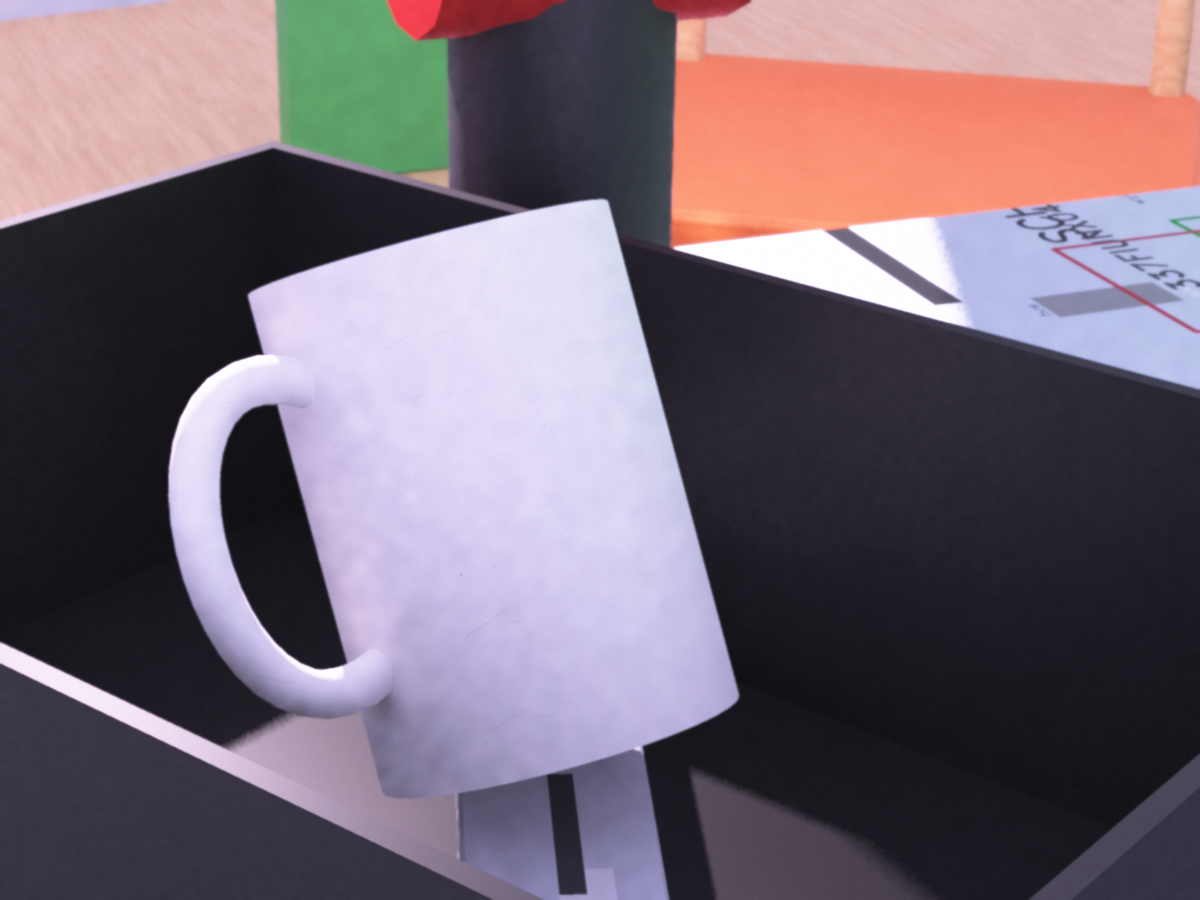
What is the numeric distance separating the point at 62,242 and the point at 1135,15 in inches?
144.46

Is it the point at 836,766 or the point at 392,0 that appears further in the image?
the point at 392,0

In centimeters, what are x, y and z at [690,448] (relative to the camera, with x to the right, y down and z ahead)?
(2.4, 0.0, 66.7)

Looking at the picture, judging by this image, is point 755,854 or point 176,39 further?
point 176,39

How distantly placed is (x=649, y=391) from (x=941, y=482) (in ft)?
0.393

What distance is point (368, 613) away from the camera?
20.22 inches

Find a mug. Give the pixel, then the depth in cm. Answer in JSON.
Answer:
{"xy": [469, 506], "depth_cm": 49.9}

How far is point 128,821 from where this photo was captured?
431mm

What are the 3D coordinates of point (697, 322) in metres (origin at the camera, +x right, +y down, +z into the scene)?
(0.025, -0.033, 0.652)

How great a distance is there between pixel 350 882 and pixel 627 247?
0.294 meters

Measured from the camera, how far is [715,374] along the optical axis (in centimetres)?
65.4

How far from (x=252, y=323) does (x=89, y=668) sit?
122mm

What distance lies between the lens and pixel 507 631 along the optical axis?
19.68 inches

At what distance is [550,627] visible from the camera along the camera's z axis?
500mm

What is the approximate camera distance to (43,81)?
12.000 feet

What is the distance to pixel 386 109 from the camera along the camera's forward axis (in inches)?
126.75

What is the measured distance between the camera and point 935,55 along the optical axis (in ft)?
12.714

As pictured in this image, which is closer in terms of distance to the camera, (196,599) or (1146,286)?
(196,599)
